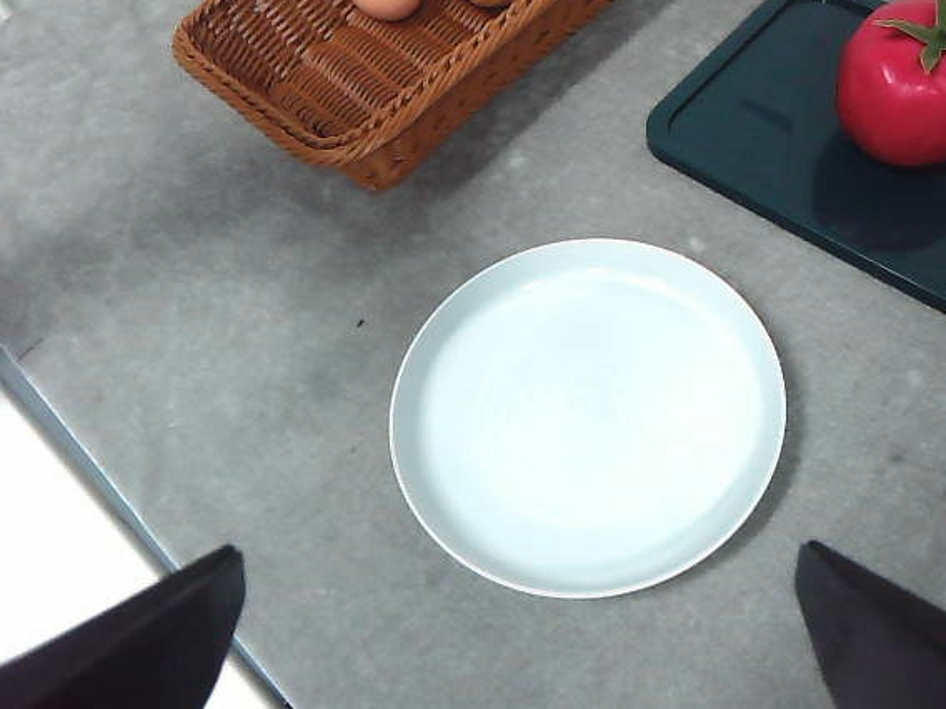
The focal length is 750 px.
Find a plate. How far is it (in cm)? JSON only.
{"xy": [588, 415], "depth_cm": 36.4}
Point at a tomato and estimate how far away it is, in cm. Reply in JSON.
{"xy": [926, 82], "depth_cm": 34.1}
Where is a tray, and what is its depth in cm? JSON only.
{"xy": [773, 140], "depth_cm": 41.6}
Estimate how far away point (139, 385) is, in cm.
43.0
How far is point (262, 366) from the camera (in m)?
0.419
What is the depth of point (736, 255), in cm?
39.2
